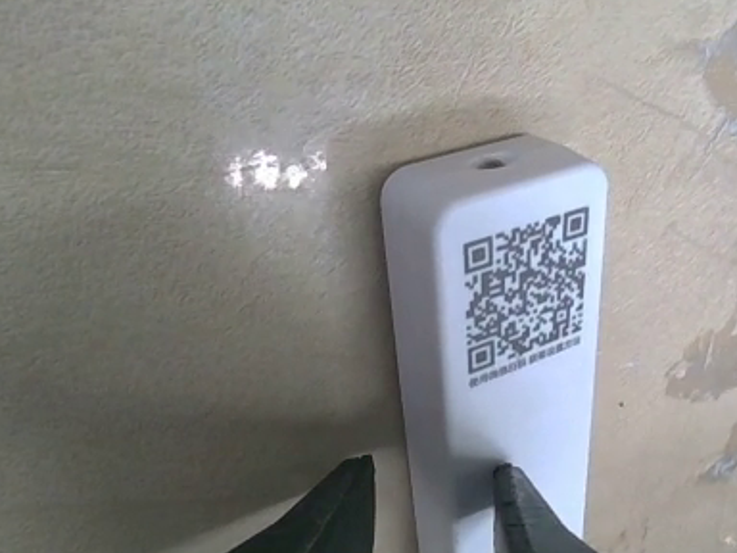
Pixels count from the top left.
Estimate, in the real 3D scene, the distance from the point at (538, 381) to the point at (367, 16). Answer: Roughly 68 millimeters.
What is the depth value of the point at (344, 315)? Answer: The camera is 137 millimeters from the point at (344, 315).
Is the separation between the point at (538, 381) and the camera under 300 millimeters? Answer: yep
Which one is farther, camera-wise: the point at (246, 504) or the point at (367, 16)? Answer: It's the point at (246, 504).
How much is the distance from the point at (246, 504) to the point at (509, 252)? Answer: I'd say 70 millimeters.
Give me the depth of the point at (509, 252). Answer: It's roughly 120 millimeters from the lens.
